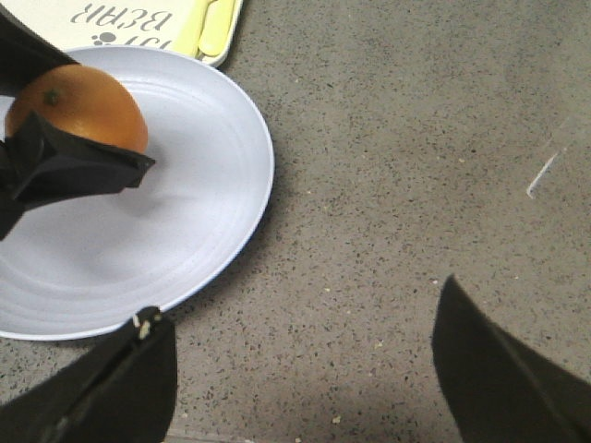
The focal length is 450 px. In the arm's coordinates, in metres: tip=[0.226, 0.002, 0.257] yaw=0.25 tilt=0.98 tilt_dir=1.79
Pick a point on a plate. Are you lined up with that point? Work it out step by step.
Plate: pixel (87, 260)
Where the gripper would land, going straight down: (293, 437)
Error right in the image ≈ -0.127 m
Error up in the image ≈ 0.098 m
Image right, in the arm's axes = (cos(yaw), sin(yaw)) = (cos(0.25), sin(0.25)) = (0.969, 0.247)
Image up, in the arm's axes = (-sin(yaw), cos(yaw)) = (-0.247, 0.969)
Move = error right × image right + error up × image up = -0.127 × (0.969, 0.247) + 0.098 × (-0.247, 0.969) = (-0.147, 0.064) m
New position = tip + move = (0.226, 0.002) + (-0.147, 0.064) = (0.079, 0.066) m
Length of the move = √((-0.147)² + 0.064²) = 0.160 m
Lined up (within 0.02 m)? 0.160 ≥ 0.02, so no
